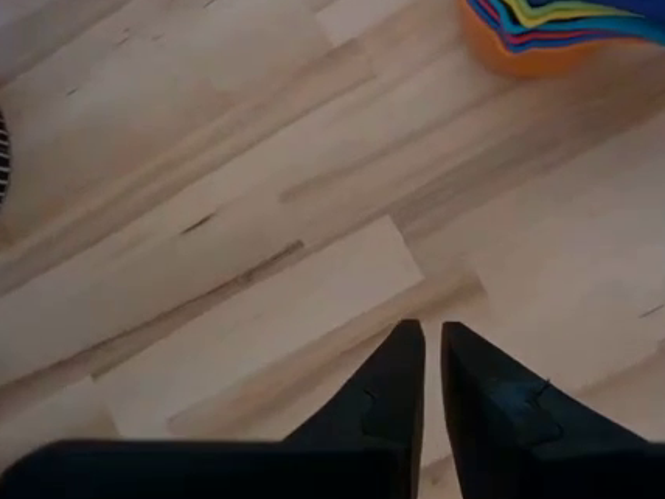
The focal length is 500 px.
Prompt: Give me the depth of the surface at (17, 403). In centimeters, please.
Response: Close to 33.3 centimeters.

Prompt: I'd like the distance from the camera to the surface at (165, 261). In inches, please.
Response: 12.2 inches or so.

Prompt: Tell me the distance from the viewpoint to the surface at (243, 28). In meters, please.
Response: 0.298 meters, roughly.

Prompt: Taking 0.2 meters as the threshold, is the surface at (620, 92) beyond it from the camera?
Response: yep

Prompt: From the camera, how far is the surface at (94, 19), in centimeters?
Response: About 31.9 centimeters.

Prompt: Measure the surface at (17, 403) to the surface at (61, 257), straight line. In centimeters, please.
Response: roughly 9.6 centimeters

